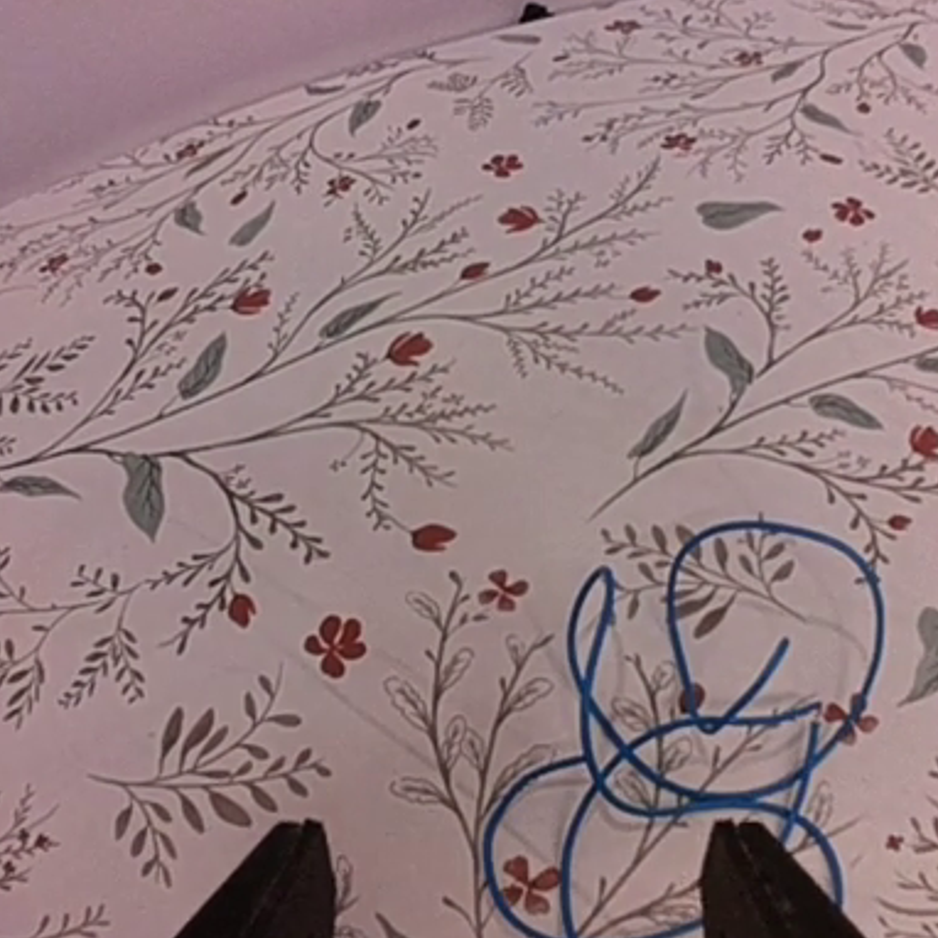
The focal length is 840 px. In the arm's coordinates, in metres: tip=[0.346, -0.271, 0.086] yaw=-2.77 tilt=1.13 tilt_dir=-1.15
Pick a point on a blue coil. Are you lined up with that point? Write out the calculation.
Blue coil: pixel (782, 799)
Going straight down, the gripper lands at: (561, 928)
Gap right in the image ≈ 0.051 m
Gap up in the image ≈ 0.025 m
Image right, in the arm's axes = (cos(yaw), sin(yaw)) = (cos(-2.77), sin(-2.77)) = (-0.932, -0.363)
Image up, in the arm's axes = (-sin(yaw), cos(yaw)) = (0.363, -0.932)
Move = gap right × image right + gap up × image up = 0.051 × (-0.932, -0.363) + 0.025 × (0.363, -0.932) = (-0.038, -0.042) m
New position = tip + move = (0.346, -0.271) + (-0.038, -0.042) = (0.308, -0.313) m
Length of the move = √((-0.038)² + (-0.042)²) = 0.057 m
Lined up (within 0.02 m)? 0.057 ≥ 0.02, so no
